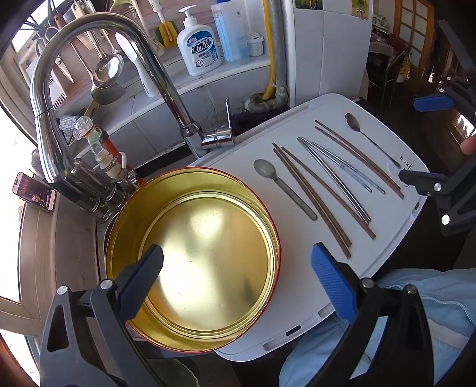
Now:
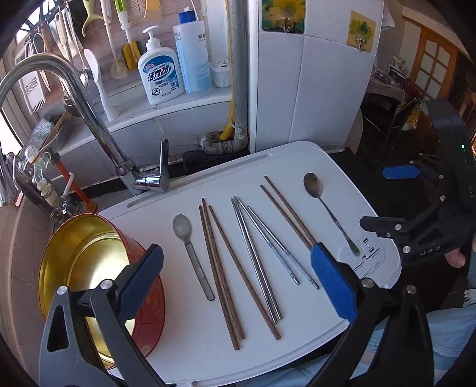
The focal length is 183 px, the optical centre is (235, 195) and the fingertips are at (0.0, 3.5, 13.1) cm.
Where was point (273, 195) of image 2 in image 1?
[327, 132]
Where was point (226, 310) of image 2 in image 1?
[329, 223]
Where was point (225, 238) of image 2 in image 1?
[307, 168]
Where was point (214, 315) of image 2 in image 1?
[321, 232]
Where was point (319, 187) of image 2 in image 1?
[358, 123]
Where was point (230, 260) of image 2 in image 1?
[317, 183]
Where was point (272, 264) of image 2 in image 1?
[348, 180]
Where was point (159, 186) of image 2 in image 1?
[230, 140]
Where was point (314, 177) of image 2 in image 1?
[352, 116]
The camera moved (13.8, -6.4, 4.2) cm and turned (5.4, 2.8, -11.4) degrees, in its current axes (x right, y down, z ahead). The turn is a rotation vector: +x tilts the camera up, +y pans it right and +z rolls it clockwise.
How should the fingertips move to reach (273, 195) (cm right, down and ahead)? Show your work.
In image 1: (327, 132)
Lens distortion: too large to triangulate
Depth: about 33.3 cm
Right of the camera = (x - centre x) * depth / focal length = (273 - 235) * 33.3 / 183 = 6.9 cm
Down from the camera = (y - centre y) * depth / focal length = (195 - 195) * 33.3 / 183 = 0.0 cm
Offset = (right, down, depth) - fingertips = (6.9, 0.0, 33.3) - (0.0, 3.5, 13.1) = (6.9, -3.5, 20.2) cm
Would closing now pinch that exact spot? no
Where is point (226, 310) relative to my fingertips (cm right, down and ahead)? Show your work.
In image 1: (329, 223)
Lens distortion: too large to triangulate
Depth: about 22.3 cm
Right of the camera: about -1.4 cm
Down from the camera: about 16.4 cm
Offset = (right, down, depth) - fingertips = (-1.4, 16.4, 22.3) - (0.0, 3.5, 13.1) = (-1.4, 12.9, 9.2) cm
Would closing now pinch that exact spot? no
